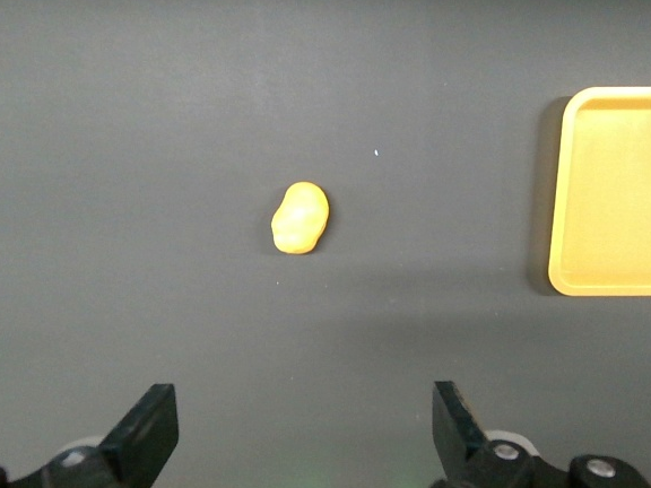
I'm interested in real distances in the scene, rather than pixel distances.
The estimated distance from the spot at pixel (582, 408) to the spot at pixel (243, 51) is six hundred eighty-seven millimetres.
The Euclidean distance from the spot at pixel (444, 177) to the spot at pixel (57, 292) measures five hundred sixty-one millimetres.
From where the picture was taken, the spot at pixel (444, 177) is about five hundred seventy-four millimetres away.
